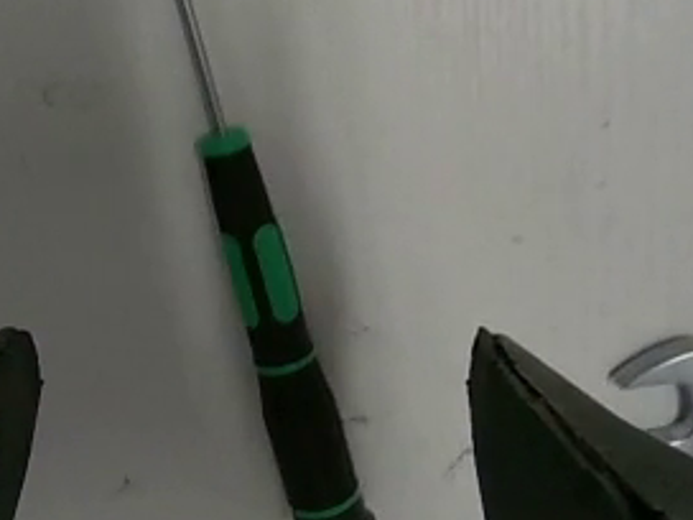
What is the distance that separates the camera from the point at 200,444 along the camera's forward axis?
22.7cm

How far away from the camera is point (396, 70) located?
195 mm

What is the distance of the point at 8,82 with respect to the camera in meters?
0.19

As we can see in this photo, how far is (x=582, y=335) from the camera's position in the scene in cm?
22.1

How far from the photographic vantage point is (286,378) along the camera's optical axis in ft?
0.69

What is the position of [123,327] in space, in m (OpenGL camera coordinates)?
(-0.048, -0.015, -0.214)

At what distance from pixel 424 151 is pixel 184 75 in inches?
1.97

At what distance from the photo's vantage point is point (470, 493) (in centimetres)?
23.7

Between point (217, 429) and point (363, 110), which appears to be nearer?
point (363, 110)

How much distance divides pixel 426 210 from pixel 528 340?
0.127ft

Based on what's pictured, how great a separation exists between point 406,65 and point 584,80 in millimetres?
35

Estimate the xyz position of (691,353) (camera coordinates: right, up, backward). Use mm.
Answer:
(76, -20, -224)

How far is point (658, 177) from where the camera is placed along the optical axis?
20.7 centimetres

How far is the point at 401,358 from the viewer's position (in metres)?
0.22

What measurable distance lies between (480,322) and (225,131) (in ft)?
0.23

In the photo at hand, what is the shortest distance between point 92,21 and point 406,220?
74 millimetres

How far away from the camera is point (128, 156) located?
19.8 cm

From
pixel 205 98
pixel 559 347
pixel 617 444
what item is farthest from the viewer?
pixel 559 347

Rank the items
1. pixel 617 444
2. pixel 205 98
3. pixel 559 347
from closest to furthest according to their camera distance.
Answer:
pixel 617 444, pixel 205 98, pixel 559 347

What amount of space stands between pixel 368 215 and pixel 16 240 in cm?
7.3

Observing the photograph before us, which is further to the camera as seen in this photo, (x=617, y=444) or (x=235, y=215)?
(x=235, y=215)

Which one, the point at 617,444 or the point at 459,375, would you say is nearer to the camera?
the point at 617,444

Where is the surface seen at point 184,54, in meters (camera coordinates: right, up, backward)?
(-0.031, 0.040, -0.191)
